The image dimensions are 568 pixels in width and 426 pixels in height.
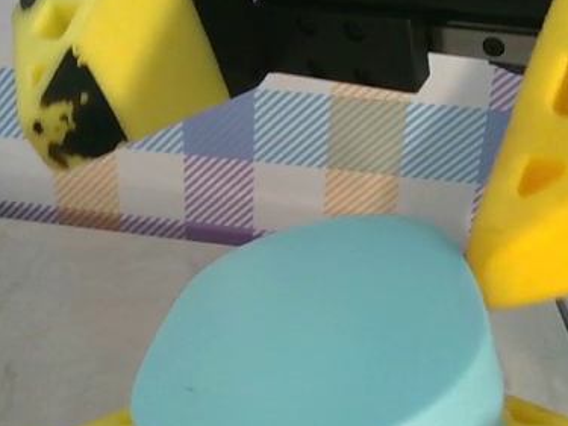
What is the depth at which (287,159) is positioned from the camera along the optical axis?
27.97 inches

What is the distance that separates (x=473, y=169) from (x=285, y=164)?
219mm

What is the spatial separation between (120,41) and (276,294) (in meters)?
0.086

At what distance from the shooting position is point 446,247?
0.080m

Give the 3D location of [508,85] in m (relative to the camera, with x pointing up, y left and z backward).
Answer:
(0.138, -0.242, -0.624)

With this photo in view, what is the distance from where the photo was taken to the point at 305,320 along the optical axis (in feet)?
0.231

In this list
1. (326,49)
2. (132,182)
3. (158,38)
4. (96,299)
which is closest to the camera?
(158,38)

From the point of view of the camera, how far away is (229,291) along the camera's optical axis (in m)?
0.080

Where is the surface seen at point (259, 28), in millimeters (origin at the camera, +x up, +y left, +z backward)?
(55, 7, -177)

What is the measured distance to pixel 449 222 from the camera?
689 millimetres

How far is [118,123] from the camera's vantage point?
0.463 feet

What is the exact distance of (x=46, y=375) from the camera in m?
0.471

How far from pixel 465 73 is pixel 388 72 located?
50.8 centimetres

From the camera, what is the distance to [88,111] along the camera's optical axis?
13.4 cm

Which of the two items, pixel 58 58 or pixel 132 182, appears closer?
pixel 58 58

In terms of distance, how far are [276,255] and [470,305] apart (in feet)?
0.098

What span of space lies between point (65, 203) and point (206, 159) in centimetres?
20.8

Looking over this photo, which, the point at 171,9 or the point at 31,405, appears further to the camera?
the point at 31,405

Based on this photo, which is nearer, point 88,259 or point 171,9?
point 171,9

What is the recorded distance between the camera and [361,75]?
0.549 feet

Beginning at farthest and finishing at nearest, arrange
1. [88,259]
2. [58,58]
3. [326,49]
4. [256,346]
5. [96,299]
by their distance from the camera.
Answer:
[88,259]
[96,299]
[326,49]
[58,58]
[256,346]

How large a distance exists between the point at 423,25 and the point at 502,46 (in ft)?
0.068

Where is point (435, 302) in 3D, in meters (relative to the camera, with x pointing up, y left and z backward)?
(-0.010, -0.018, -0.068)
